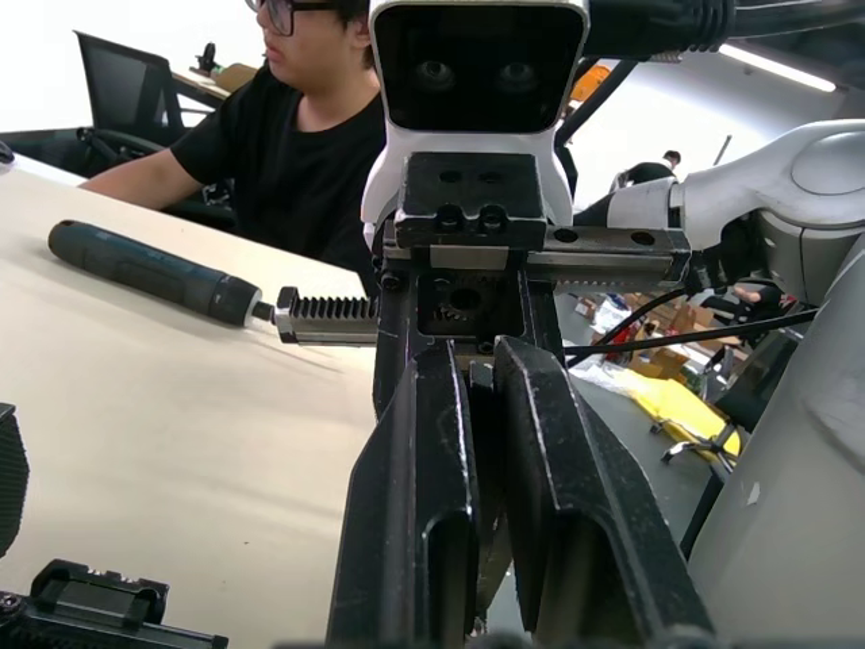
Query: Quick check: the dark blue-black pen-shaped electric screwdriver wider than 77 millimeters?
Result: No
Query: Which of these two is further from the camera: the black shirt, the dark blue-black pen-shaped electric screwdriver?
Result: The black shirt
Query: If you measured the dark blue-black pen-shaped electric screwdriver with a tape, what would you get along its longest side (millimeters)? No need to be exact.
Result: 180 millimeters
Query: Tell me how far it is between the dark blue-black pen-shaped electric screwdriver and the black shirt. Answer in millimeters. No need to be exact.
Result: 508 millimeters
